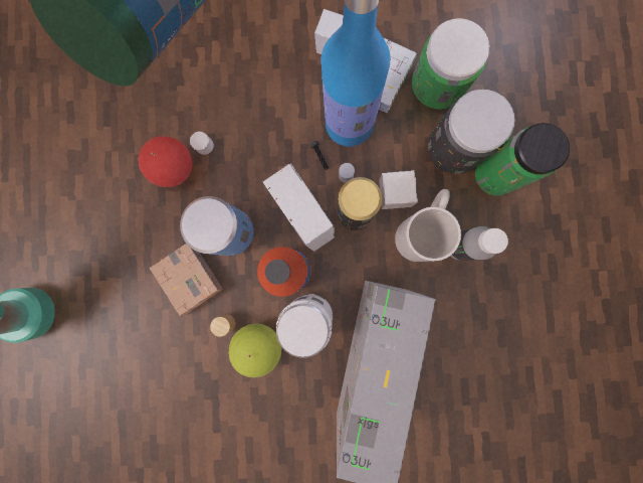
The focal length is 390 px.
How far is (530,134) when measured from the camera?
453 mm

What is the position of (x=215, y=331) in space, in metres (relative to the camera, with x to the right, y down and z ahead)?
(-0.154, 0.131, 0.561)

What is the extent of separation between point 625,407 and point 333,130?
587mm

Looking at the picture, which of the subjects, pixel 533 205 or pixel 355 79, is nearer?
pixel 355 79

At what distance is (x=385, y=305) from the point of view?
41.3 cm

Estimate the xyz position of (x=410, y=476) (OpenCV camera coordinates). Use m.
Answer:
(0.131, 0.346, 0.569)

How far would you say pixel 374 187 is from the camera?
0.464 metres

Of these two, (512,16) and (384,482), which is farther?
(512,16)

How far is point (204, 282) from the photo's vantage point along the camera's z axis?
57.2 cm

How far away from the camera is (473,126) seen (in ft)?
1.576

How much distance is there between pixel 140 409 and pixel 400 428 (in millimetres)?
410

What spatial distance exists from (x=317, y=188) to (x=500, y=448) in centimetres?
47.1

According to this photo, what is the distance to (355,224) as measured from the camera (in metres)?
0.516

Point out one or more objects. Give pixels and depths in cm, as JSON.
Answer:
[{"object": "block", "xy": [398, 189], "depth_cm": 55.1}, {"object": "can", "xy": [216, 226], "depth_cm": 49.3}, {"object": "mug", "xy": [429, 232], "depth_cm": 58.7}, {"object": "jar", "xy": [471, 131], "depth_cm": 48.0}]

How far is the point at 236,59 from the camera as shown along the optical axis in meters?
0.621

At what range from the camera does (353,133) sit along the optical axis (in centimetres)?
54.5

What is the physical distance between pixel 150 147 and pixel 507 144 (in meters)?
0.480

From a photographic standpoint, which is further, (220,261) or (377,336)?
(220,261)
